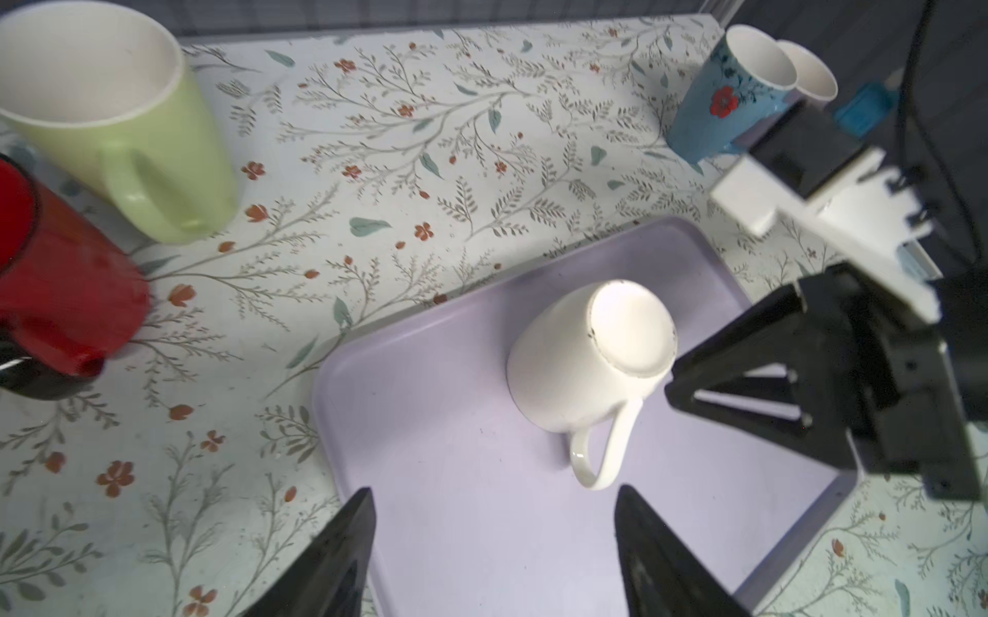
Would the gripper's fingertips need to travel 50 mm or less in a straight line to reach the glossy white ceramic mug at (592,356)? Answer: No
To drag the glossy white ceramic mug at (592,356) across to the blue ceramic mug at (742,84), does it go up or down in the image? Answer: Up
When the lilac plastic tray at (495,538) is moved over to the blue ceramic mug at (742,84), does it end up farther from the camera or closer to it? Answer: Farther
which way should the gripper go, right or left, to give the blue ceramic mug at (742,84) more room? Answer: Left
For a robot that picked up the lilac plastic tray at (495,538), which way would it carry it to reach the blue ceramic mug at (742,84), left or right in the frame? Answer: Right
